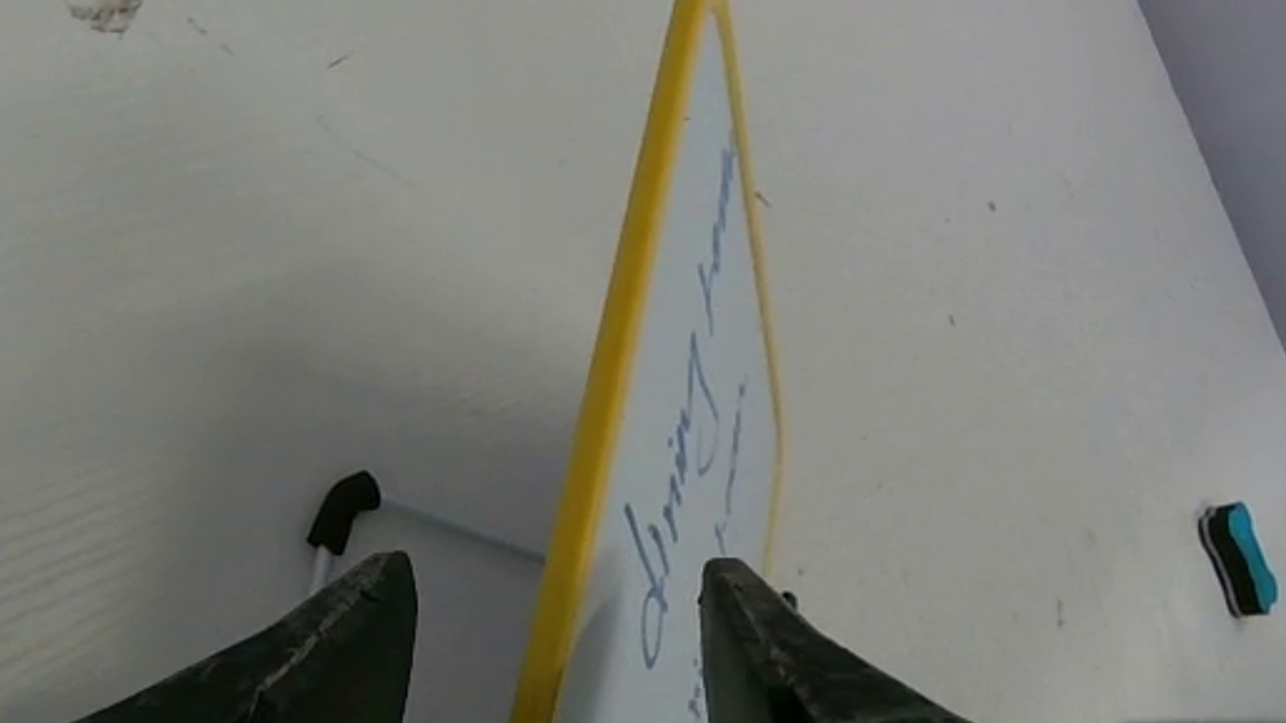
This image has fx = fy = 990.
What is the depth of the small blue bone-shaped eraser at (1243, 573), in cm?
63.8
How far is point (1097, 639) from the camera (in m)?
0.526
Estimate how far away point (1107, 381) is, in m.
0.605
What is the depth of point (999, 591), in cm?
47.9
